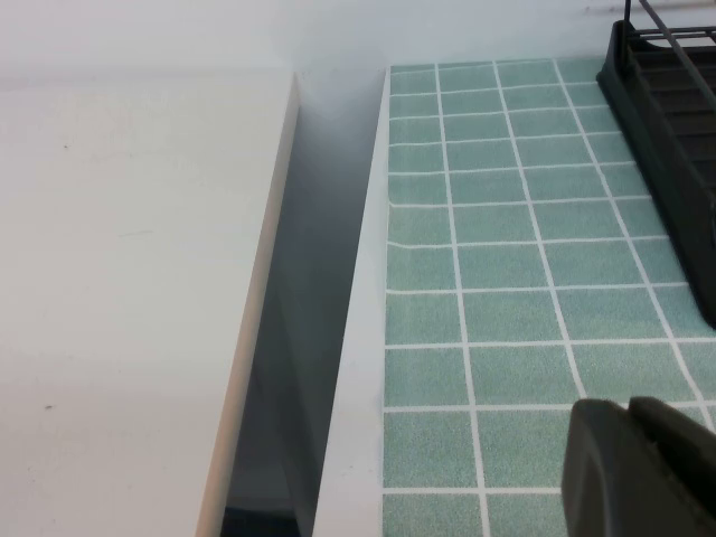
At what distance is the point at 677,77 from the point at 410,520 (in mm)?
366

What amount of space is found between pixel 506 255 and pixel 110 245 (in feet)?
0.789

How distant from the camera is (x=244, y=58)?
58.4 centimetres

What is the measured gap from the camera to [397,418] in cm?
30.5

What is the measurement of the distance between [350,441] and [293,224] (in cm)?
41.5

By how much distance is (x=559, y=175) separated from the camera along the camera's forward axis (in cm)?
44.2

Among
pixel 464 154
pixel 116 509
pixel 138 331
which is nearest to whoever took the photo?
pixel 116 509

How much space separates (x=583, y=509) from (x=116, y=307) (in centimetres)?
32.3

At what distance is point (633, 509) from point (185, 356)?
29.4cm

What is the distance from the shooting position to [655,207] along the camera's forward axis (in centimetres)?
40.7

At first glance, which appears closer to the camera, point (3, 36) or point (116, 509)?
point (116, 509)

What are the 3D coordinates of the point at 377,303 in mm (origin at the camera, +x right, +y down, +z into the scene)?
(9, 15, 363)

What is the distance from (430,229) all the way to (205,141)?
8.12 inches

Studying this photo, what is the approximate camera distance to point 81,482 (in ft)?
0.962

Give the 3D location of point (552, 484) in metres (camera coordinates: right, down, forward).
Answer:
(0.077, 0.085, 0.276)

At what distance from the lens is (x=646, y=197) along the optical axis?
41.5cm

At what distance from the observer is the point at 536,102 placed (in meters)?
0.519

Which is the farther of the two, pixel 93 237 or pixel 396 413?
pixel 93 237

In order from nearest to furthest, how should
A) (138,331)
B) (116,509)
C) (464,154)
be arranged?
(116,509), (138,331), (464,154)

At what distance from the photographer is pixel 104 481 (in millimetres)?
293

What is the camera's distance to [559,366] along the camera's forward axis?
321 millimetres

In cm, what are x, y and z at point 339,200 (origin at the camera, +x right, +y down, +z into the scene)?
(-2.1, -7.3, 66.8)

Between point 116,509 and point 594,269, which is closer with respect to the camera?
point 116,509
